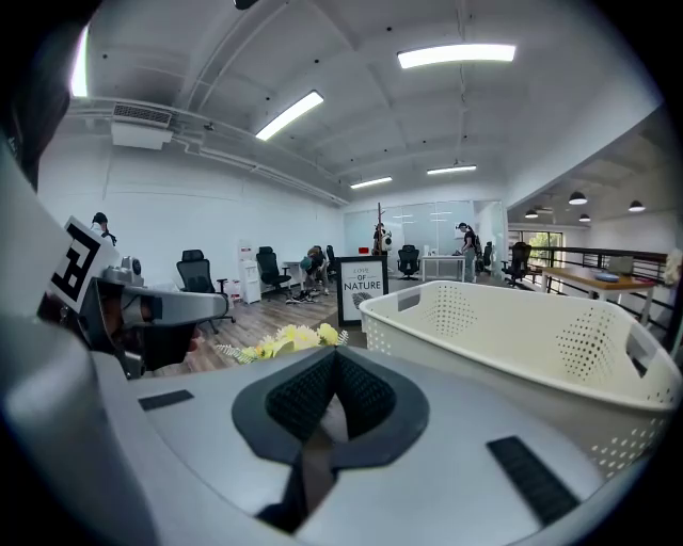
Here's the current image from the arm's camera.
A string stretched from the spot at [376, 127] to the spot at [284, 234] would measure 3.37 metres.
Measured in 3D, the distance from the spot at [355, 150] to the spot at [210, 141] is 3.43 metres.
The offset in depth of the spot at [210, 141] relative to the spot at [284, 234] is -2.02 metres.
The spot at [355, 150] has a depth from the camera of 3.77 metres.
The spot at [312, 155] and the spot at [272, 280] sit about 3.54 metres from each other.
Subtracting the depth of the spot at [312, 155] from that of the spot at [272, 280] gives -0.52 metres.
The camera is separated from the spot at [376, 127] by 2.85 metres.
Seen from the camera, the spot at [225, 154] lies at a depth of 2.14 metres.
